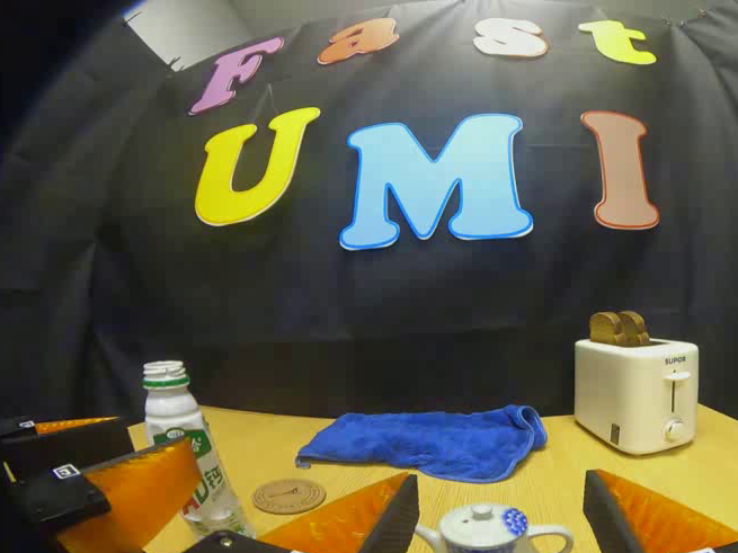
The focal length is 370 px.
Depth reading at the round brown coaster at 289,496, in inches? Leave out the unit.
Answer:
13.5
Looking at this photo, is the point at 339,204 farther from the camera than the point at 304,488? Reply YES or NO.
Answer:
YES
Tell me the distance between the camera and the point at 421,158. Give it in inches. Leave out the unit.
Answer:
28.1
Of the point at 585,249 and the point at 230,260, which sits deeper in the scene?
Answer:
point at 230,260
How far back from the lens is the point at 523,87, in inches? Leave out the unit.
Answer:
27.9
